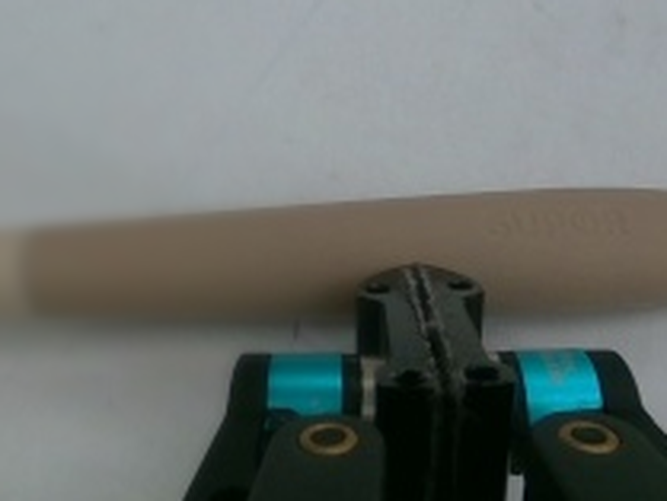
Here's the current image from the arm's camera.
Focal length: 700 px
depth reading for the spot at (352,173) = 135 mm
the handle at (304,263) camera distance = 95 mm
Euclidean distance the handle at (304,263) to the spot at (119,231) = 26 mm
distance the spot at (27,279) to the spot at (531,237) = 74 mm
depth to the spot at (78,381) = 113 mm
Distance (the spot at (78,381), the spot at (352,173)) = 62 mm
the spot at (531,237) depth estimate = 97 mm
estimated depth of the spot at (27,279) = 104 mm
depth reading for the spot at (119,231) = 97 mm
